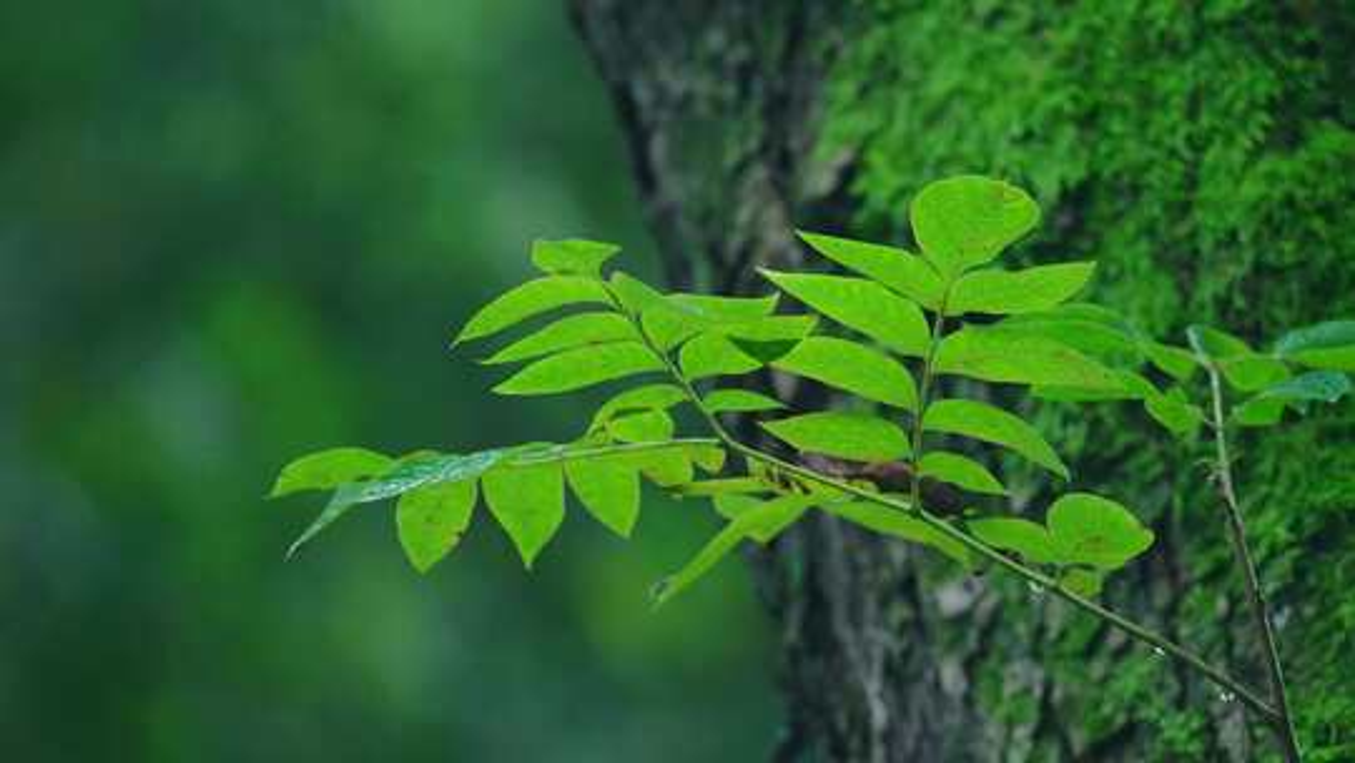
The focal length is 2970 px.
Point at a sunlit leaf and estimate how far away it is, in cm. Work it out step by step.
Position in the image: (1020, 360)
Endpoints: (939, 350), (1115, 375)
Span in pixels = √((1115 − 939)² + (375 − 350)²) = 178 px
Real span ≈ 4.4 cm
Distance = focal length × real span / span in pixels = 2970 × 4.4 / 178 = 73.4 cm
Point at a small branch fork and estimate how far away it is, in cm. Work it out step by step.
Position in the image: (969, 538)
Endpoints: (613, 297), (1285, 719)
Span in pixels = √((1285 − 613)² + (719 − 297)²) = 794 px
Real span ≈ 20.3 cm
Distance = focal length × real span / span in pixels = 2970 × 20.3 / 794 = 75.9 cm
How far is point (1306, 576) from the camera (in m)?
0.91
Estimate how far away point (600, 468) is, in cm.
78.3
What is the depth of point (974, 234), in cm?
73.0
